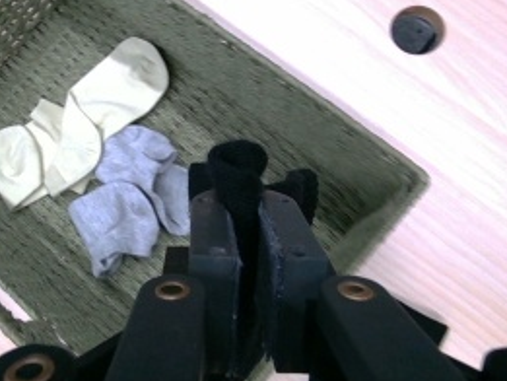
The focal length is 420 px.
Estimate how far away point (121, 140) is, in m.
0.40
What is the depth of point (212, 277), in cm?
8.0
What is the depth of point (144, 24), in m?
0.39
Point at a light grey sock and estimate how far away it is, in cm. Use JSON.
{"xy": [111, 212], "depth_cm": 37.9}
